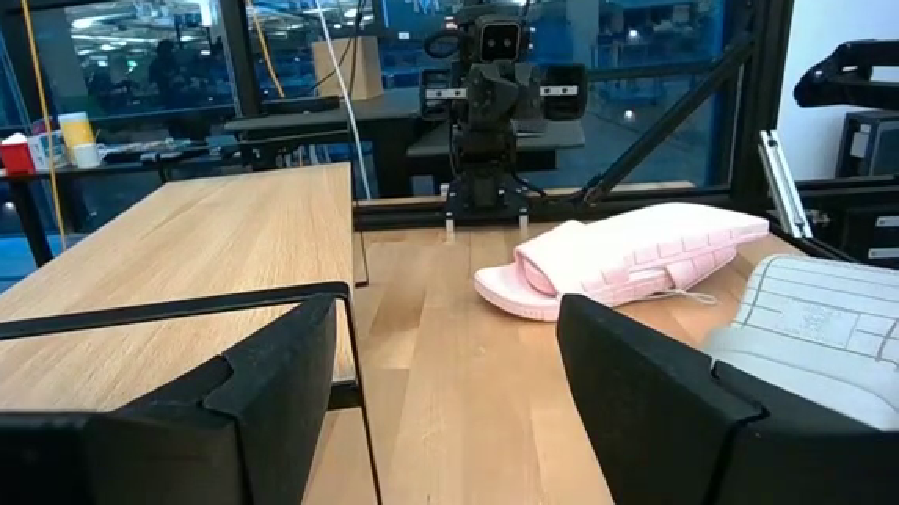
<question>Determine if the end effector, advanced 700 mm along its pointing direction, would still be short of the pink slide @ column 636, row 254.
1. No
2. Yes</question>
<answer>1</answer>
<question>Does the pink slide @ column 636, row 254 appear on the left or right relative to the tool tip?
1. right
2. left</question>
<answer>1</answer>
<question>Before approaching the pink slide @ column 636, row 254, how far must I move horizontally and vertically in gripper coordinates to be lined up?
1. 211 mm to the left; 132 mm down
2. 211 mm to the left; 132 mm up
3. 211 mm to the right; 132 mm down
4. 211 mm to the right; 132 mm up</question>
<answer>3</answer>
